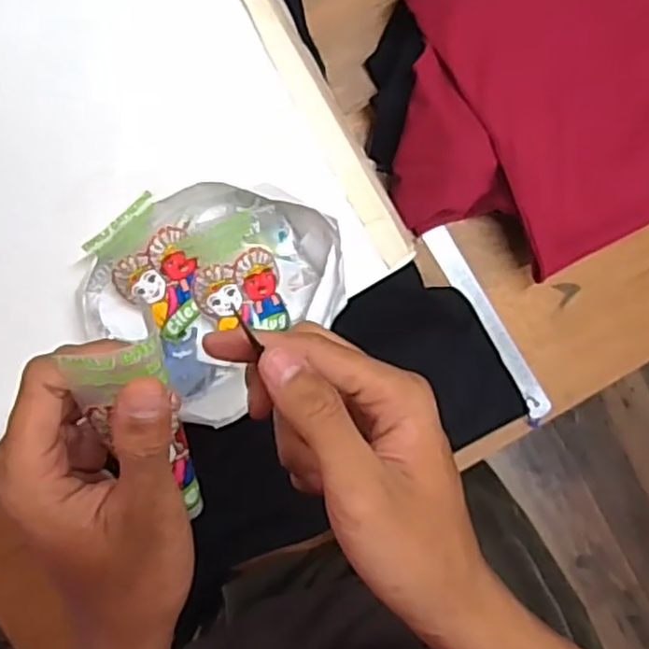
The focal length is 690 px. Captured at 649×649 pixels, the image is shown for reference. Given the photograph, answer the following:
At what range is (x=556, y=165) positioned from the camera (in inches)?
27.00

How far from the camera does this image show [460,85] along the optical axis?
0.662 meters

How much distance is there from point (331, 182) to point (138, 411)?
0.362 metres

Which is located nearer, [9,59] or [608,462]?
[9,59]

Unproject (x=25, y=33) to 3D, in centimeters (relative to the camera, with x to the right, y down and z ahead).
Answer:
(-23.4, -22.8, 51.4)

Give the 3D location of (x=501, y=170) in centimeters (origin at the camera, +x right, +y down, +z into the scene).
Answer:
(16.4, -14.7, 68.0)

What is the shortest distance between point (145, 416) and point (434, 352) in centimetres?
54.0

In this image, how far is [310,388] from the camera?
257 millimetres

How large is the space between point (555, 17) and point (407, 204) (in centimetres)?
22.0

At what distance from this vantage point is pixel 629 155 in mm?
741

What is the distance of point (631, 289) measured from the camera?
77.5 cm

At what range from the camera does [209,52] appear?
541 mm

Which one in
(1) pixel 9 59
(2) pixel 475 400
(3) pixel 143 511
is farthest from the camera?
(2) pixel 475 400

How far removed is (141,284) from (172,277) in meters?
0.023

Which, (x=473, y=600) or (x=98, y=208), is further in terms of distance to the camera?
(x=98, y=208)

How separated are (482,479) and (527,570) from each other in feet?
0.551

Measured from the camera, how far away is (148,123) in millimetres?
547

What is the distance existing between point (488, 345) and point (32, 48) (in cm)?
51.8

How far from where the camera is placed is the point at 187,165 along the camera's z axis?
559 mm

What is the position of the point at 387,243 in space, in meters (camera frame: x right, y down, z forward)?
(0.047, -0.067, 0.570)

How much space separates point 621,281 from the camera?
0.771 m

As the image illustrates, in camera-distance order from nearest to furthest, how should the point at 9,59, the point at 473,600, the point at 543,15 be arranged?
the point at 473,600 < the point at 9,59 < the point at 543,15
